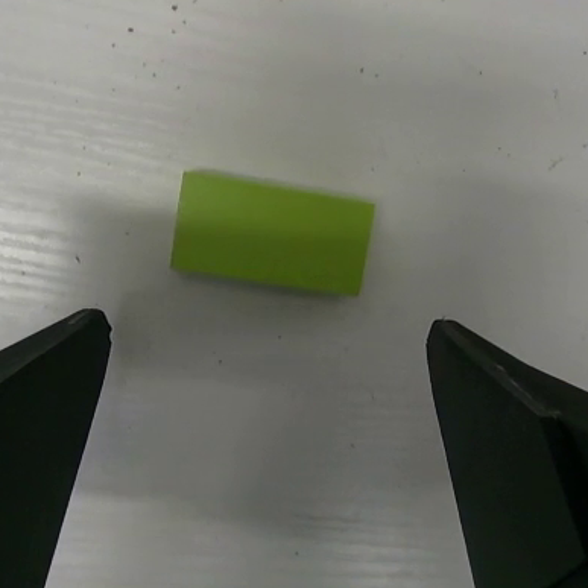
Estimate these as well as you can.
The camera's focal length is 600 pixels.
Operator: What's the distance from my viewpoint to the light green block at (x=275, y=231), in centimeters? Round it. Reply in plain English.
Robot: The camera is separated from the light green block at (x=275, y=231) by 15 centimeters.
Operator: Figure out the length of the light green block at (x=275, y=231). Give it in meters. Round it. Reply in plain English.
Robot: The true length of the light green block at (x=275, y=231), not its pixel size, is 0.05 meters.
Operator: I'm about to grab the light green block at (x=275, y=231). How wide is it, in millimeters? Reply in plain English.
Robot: The width of the light green block at (x=275, y=231) is 26 millimeters.
